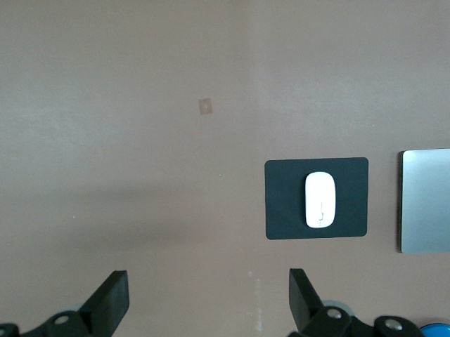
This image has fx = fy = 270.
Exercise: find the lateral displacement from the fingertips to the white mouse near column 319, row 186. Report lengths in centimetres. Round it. About 19 centimetres to the right, I think.
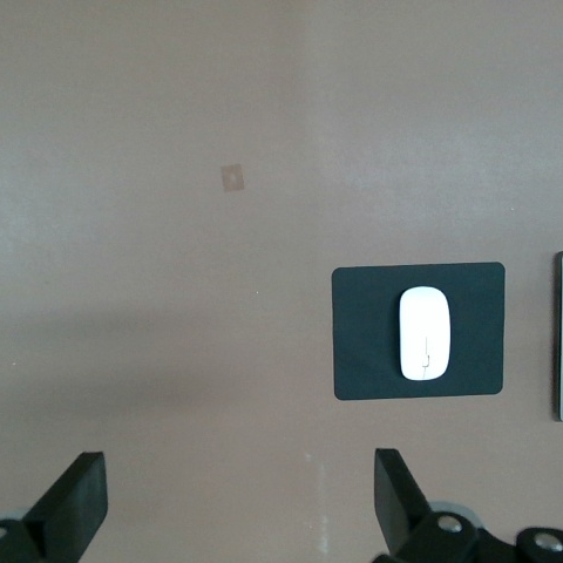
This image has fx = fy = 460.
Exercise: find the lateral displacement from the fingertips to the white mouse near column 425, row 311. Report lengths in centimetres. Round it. About 19 centimetres to the right, I think.
